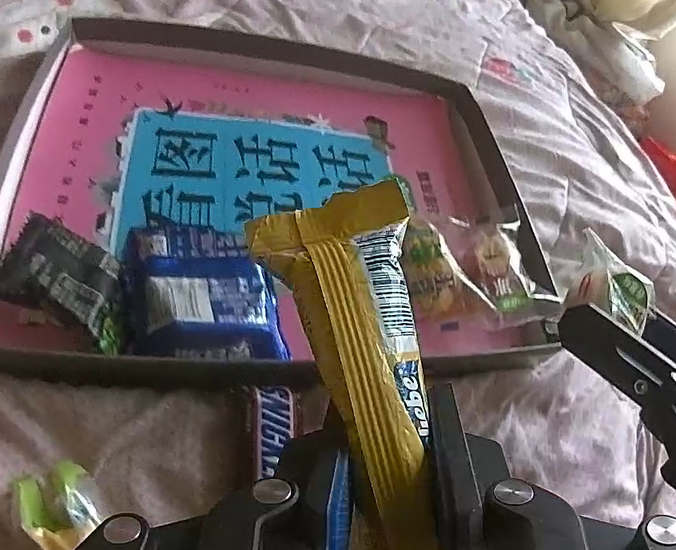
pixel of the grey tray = (217, 368)
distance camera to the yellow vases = Not in the image.
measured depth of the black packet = 0.176m.
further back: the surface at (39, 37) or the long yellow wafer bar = The surface at (39, 37).
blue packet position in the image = (201, 302)
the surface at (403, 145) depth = 0.334m.
